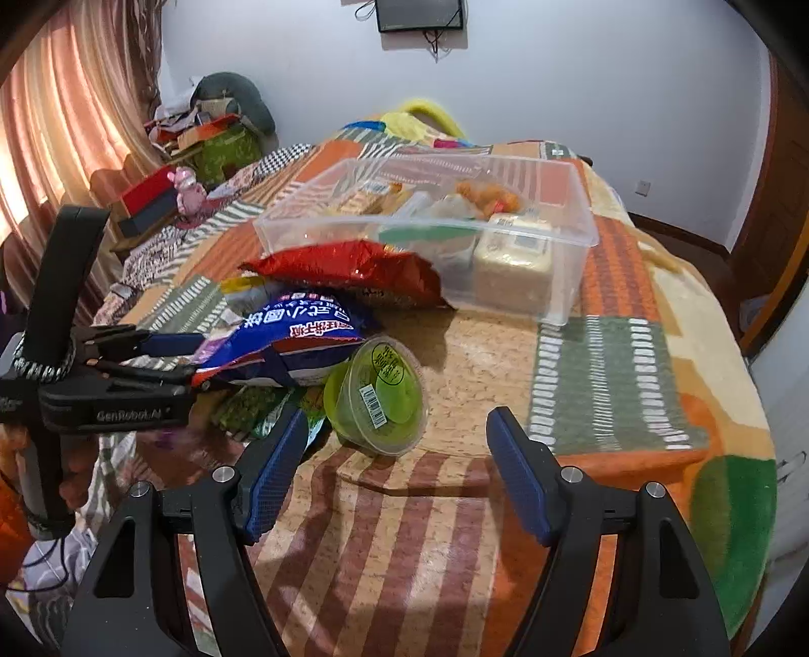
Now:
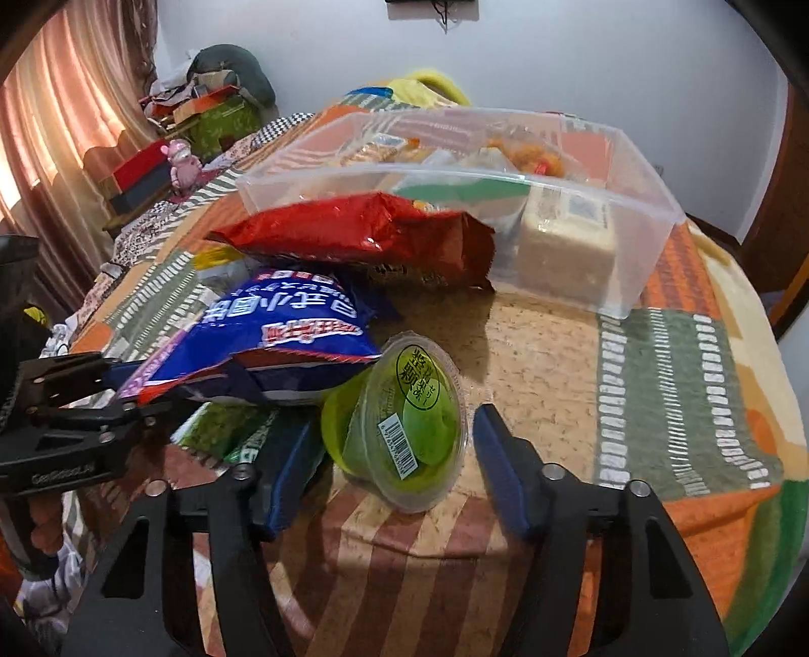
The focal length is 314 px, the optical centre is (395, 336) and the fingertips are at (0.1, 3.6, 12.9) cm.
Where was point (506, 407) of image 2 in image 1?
[457, 391]
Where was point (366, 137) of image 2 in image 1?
[357, 184]
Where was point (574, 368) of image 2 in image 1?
[514, 363]
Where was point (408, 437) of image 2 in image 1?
[379, 401]
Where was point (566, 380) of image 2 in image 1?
[507, 372]
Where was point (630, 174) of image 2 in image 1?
[570, 210]
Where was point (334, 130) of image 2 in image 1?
[330, 176]
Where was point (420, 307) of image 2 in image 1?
[398, 319]
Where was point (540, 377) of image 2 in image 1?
[486, 370]
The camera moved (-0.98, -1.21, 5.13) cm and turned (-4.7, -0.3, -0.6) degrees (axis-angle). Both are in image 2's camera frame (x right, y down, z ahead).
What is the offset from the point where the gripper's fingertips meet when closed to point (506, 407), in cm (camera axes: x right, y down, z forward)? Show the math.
Same point in image 1: (457, 391)
Lens distortion: too large to triangulate
Estimated depth: about 11.8 cm
Right of the camera: about 4.5 cm
Down from the camera: about 2.9 cm
Offset = (right, down, depth) - fingertips = (4.5, 2.9, 11.8) - (0.1, 3.6, 12.9) = (4.4, -0.7, -1.1) cm
Between the fingers? maybe
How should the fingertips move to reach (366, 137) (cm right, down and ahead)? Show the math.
Same point in image 1: (357, 184)
Lens distortion: too large to triangulate
Estimated depth: about 21.5 cm
Right of the camera: about -2.4 cm
Down from the camera: about -16.0 cm
Offset = (right, down, depth) - fingertips = (-2.4, -16.0, 21.5) - (0.1, 3.6, 12.9) = (-2.5, -19.6, 8.6) cm
Between the fingers? no
